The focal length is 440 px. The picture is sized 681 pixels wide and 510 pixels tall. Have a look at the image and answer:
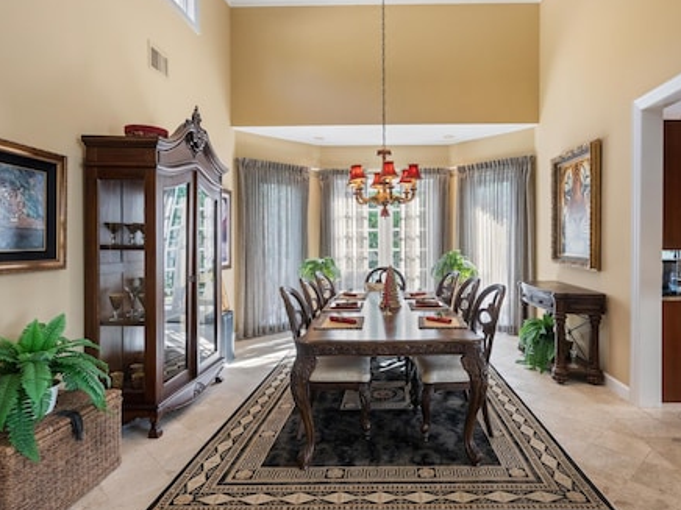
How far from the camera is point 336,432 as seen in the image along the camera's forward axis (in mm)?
2943

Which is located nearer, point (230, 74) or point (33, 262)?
point (33, 262)

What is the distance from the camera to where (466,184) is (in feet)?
20.7

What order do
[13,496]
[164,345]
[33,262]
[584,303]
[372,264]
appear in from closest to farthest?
[13,496] < [33,262] < [164,345] < [584,303] < [372,264]

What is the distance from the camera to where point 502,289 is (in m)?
3.06

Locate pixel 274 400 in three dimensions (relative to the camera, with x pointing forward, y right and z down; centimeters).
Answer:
(363, -52, 118)

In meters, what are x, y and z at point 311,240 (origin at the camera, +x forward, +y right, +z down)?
(6.76, -0.40, -0.20)

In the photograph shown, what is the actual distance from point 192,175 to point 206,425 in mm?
1830

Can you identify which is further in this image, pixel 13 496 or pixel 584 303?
pixel 584 303

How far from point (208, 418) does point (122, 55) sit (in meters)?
2.76

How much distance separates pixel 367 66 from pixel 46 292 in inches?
173

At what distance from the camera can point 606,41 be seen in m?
3.73

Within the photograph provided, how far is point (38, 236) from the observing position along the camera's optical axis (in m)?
2.63

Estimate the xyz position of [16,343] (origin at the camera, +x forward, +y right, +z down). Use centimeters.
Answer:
(231, -155, 43)

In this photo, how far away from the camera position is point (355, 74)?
18.6 feet

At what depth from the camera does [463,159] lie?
255 inches

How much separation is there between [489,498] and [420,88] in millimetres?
4815

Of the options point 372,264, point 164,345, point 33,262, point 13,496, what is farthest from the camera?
point 372,264

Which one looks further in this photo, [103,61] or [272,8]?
[272,8]

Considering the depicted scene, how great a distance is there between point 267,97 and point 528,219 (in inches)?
146

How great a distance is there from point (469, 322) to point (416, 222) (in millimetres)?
3490

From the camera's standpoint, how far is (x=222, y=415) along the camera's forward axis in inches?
132

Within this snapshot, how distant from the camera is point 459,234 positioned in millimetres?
6408
